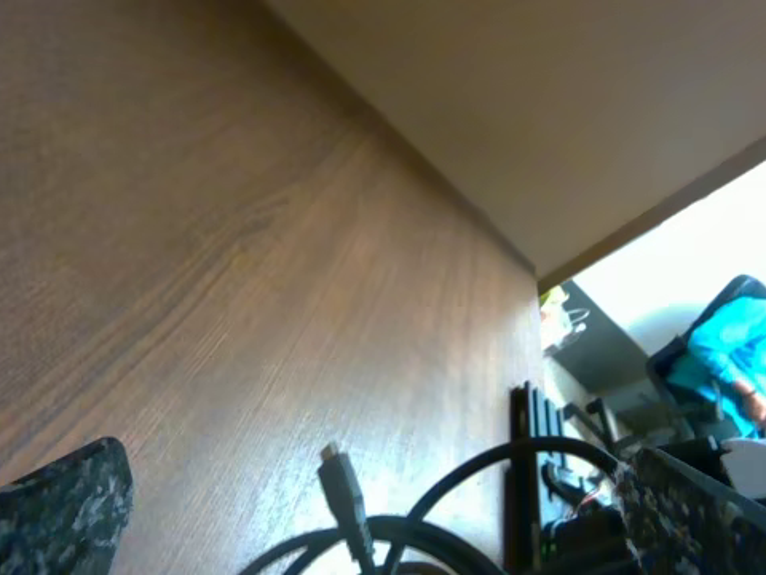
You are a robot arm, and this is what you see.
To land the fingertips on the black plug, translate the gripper 1.8 cm left, 9.9 cm down and 8.1 cm forward.
